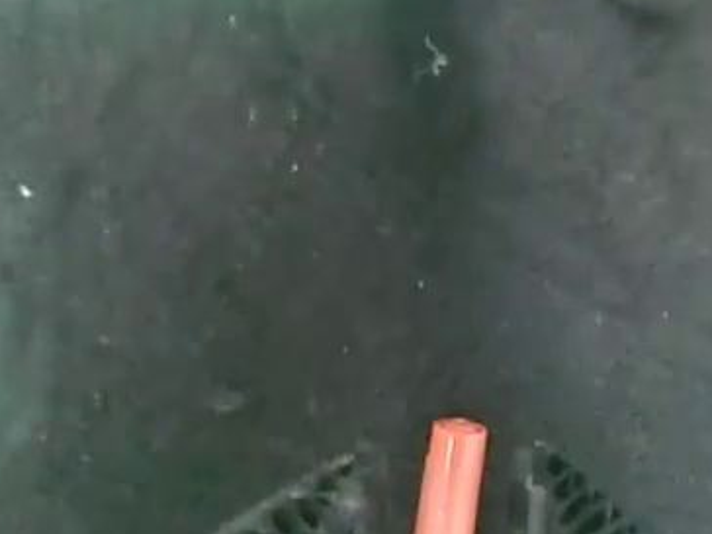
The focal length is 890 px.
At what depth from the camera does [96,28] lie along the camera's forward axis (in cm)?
12.6

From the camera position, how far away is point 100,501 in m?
0.151

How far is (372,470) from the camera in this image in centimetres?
14.1

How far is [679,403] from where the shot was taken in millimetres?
137

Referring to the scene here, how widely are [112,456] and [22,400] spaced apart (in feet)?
0.054

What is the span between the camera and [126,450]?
0.147 metres

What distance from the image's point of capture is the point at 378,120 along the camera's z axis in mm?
127

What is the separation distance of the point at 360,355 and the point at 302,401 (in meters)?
0.012

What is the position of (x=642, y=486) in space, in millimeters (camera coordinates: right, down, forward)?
(46, 36, 142)

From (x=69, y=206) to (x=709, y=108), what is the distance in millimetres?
94

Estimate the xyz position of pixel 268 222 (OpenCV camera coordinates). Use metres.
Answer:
(-0.013, -0.007, 0.133)

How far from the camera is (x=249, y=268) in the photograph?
0.444 feet

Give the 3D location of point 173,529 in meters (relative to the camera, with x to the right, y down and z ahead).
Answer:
(-0.030, 0.043, 0.151)

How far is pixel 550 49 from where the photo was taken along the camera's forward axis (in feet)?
0.400

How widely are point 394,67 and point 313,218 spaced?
25 mm

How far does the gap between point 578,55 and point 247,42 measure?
0.151 ft

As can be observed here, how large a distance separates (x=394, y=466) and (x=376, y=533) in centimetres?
1.0

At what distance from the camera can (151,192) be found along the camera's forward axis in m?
0.133
